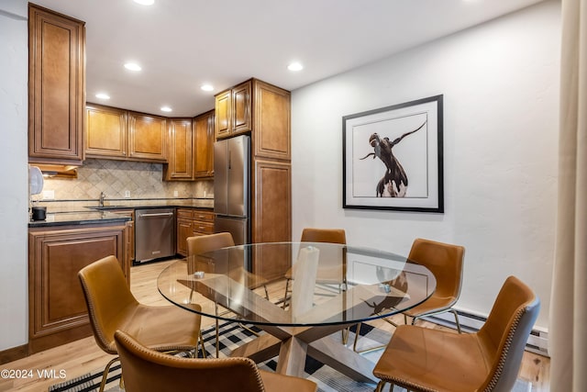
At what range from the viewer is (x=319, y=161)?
3.42m

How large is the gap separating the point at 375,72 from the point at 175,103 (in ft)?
9.53

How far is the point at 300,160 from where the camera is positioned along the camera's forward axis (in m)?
3.62

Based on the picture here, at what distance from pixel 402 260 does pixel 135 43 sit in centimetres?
286

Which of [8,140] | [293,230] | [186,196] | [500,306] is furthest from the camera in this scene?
[186,196]

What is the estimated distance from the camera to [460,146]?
2.38 meters

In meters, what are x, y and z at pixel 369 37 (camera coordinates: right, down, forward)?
(0.65, -1.37, 2.46)

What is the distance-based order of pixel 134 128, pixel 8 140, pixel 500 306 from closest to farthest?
1. pixel 500 306
2. pixel 8 140
3. pixel 134 128

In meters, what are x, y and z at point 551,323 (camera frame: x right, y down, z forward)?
(0.59, 0.29, 0.65)

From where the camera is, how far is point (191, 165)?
4.99 metres

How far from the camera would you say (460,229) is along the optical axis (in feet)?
7.81

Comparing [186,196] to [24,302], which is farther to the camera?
[186,196]

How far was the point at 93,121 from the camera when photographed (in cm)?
416

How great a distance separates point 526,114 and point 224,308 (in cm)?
243

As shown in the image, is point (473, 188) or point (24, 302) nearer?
point (24, 302)

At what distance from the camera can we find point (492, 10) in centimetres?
211

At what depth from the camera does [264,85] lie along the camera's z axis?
3.40m

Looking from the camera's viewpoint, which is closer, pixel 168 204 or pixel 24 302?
pixel 24 302

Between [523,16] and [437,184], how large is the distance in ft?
4.42

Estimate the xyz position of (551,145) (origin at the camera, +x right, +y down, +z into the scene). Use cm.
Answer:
(179, -35, 198)

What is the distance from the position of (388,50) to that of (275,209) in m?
2.09

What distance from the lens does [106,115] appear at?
4.29 meters

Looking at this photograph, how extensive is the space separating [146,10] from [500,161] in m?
2.87
